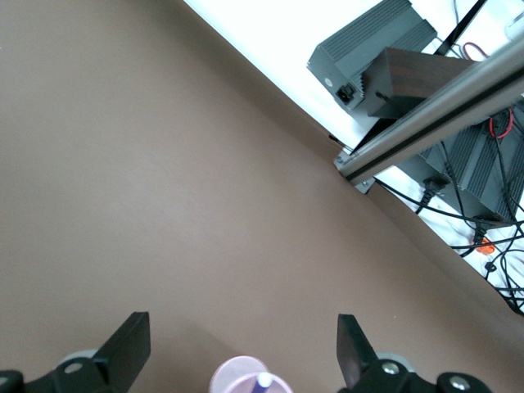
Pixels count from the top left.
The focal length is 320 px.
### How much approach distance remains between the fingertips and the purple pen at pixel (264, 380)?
0.128 m

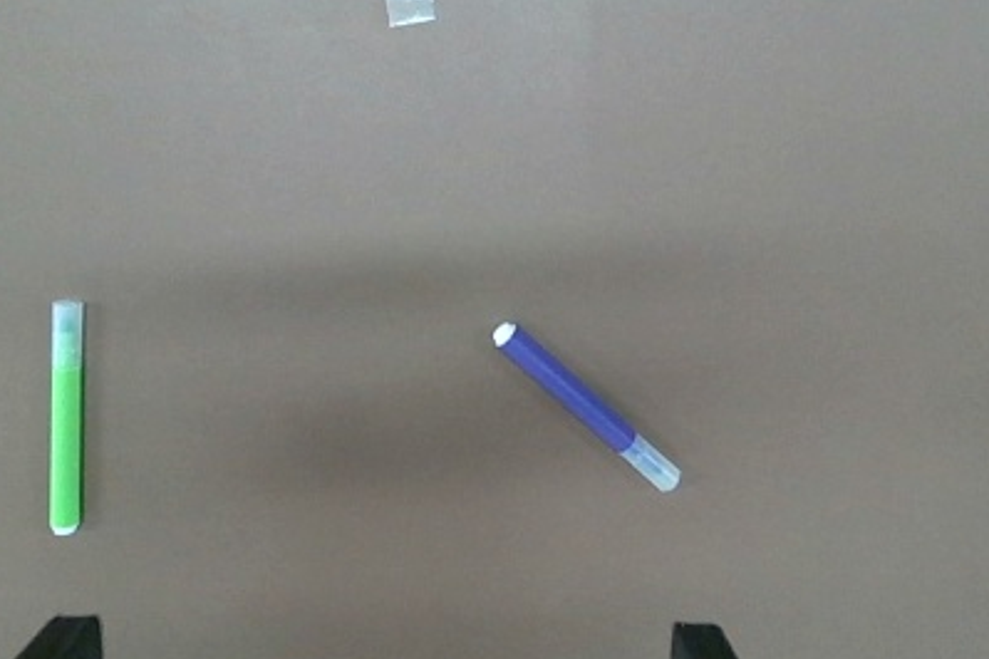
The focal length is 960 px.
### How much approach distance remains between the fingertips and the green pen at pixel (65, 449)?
0.358 m

